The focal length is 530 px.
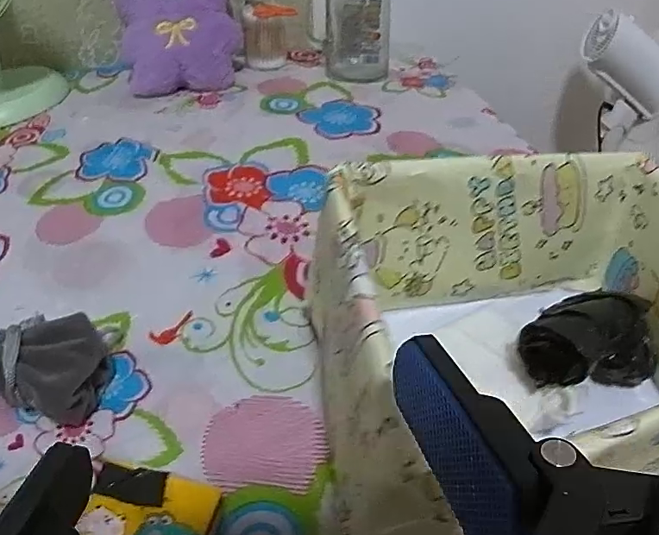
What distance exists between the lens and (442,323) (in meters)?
0.28

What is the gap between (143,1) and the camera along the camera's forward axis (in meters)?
0.52

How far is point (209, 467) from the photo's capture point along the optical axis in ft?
0.74

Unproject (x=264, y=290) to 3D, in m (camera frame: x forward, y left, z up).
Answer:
(0.320, 0.039, -0.014)

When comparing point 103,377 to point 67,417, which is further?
point 103,377

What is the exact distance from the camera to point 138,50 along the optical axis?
52.8 centimetres

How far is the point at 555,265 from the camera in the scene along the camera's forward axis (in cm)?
29.2

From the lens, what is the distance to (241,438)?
9.47 inches

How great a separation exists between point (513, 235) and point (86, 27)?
2.023ft

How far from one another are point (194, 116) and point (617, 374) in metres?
0.45

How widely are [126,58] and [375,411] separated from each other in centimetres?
53.4

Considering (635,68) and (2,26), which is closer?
(2,26)

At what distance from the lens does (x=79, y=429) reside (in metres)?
0.23

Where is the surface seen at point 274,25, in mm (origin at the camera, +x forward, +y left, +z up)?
(591, 56, 288)

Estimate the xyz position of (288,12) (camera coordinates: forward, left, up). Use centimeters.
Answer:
(55.7, 3.6, 28.8)

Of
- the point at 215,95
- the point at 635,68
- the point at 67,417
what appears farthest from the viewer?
the point at 635,68

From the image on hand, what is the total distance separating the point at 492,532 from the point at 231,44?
0.58 m

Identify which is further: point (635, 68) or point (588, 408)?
point (635, 68)

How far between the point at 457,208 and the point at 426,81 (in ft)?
1.33

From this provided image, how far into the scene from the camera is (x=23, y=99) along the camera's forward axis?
1.669ft

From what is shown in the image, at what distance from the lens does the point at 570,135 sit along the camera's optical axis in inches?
35.00

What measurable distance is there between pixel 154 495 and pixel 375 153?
13.69 inches

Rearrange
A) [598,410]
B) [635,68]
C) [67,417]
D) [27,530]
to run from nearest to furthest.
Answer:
[27,530] → [67,417] → [598,410] → [635,68]
